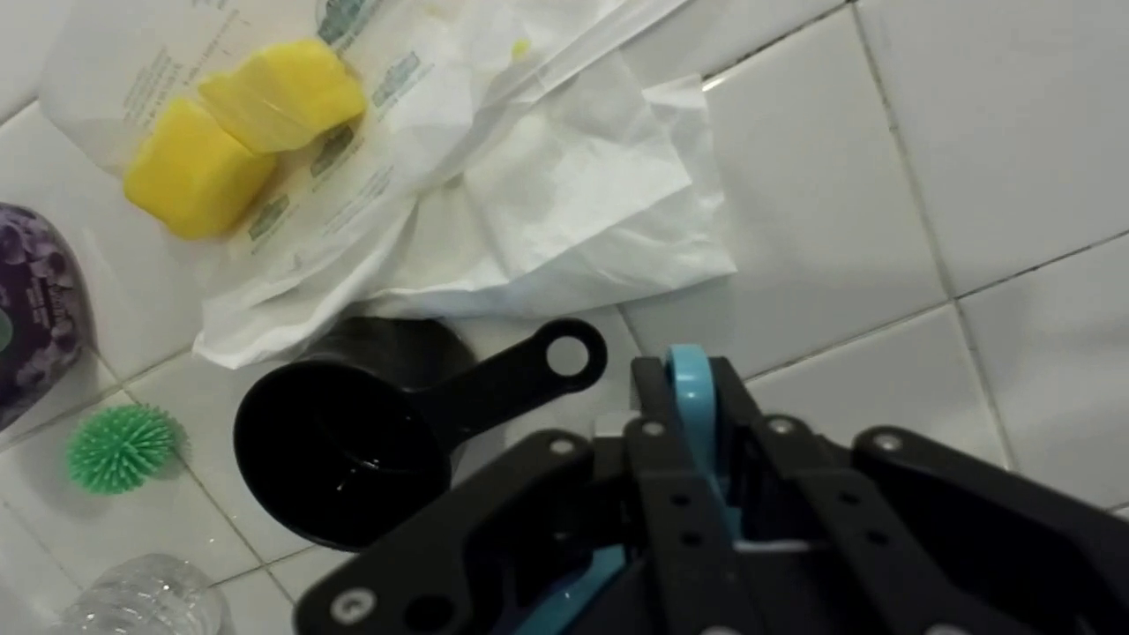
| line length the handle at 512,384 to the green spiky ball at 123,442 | 192 mm. |
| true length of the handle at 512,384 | 64 mm. |
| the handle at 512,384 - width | 20 mm. |
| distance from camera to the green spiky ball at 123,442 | 279 mm. |
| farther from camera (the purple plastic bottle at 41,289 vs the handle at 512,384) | The purple plastic bottle. |
